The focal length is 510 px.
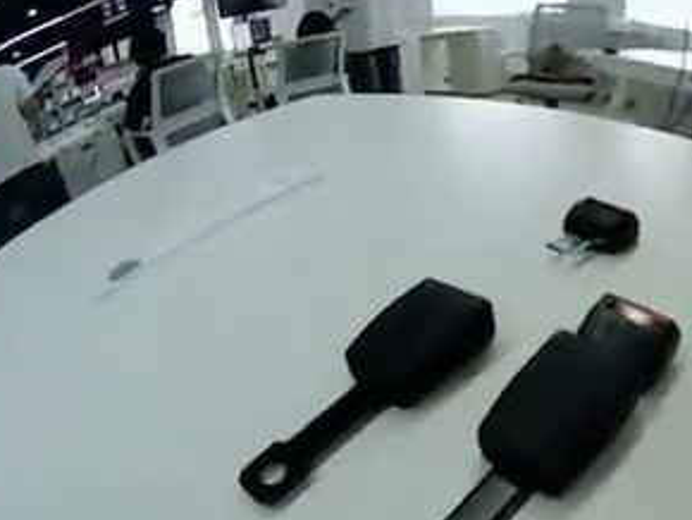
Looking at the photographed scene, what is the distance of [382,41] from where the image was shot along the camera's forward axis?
298.8cm

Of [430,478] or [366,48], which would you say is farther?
[366,48]

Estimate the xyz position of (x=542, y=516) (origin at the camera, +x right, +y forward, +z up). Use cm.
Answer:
(7.6, 16.7, -9.8)

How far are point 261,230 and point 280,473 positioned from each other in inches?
11.02

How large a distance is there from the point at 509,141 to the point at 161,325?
0.443 metres

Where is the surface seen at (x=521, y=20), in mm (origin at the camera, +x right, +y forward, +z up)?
(1270, 3666, 2059)

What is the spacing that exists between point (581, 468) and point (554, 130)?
21.72 inches

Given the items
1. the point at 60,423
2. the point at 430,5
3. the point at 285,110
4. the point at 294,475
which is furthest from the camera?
the point at 430,5

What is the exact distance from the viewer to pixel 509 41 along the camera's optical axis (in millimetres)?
3759

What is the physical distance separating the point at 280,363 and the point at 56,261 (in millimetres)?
422

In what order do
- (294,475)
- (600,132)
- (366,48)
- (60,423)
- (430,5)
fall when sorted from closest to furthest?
(294,475) < (60,423) < (600,132) < (366,48) < (430,5)

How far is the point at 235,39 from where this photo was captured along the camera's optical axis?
3.585 metres

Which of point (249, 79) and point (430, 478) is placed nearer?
point (430, 478)

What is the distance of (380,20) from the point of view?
292.2 cm

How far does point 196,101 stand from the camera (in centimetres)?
181.0

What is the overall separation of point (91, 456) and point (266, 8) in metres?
3.806

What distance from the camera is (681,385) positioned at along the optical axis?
0.212m

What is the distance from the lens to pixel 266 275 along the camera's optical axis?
0.379 m

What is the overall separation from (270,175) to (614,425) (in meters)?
0.494

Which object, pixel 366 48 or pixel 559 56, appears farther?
pixel 366 48

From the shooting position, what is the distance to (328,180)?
543 millimetres

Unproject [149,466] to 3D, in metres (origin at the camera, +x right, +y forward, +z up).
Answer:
(-0.106, 0.233, -0.098)

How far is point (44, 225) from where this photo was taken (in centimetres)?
72.8
